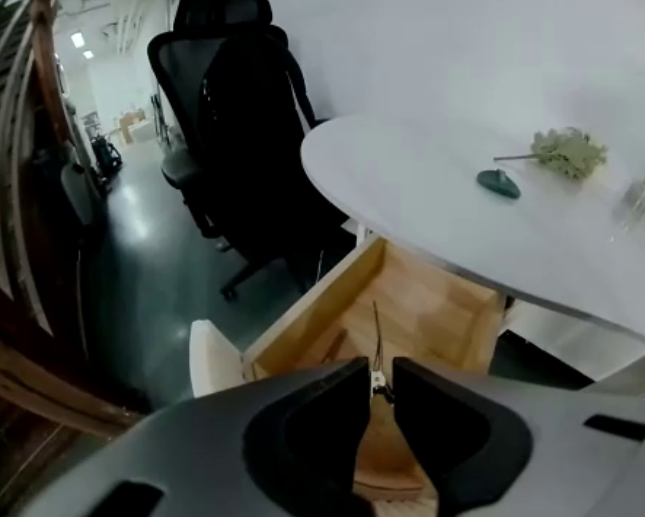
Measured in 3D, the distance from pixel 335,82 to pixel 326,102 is 10 cm.
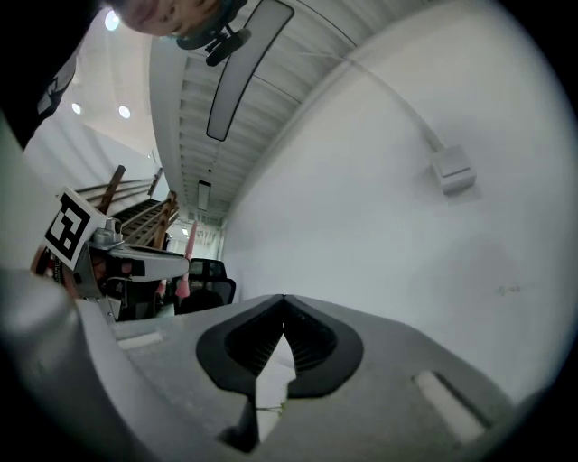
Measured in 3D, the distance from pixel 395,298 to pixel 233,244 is 190 cm.
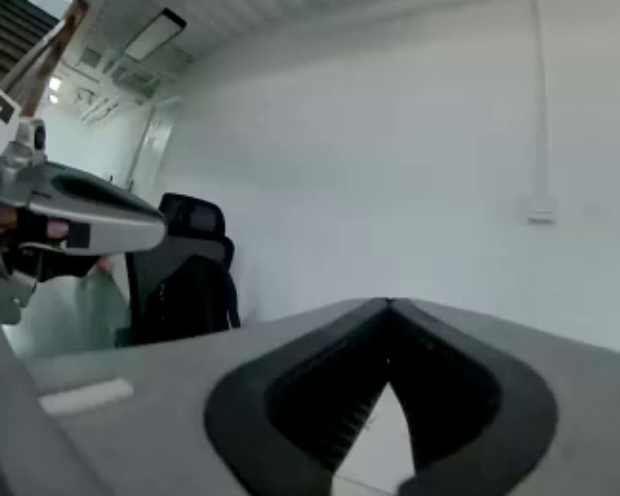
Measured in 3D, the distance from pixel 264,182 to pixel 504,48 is 133 cm.
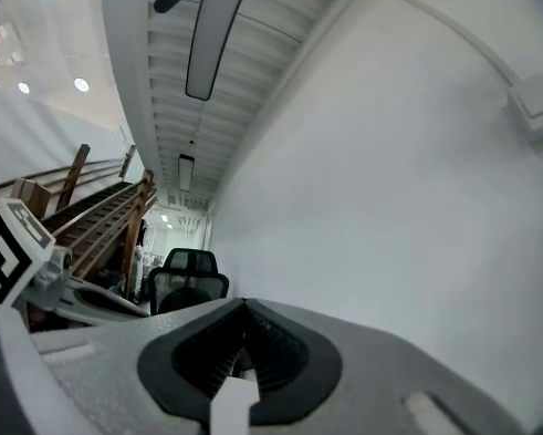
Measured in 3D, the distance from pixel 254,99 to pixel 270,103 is 29 cm.
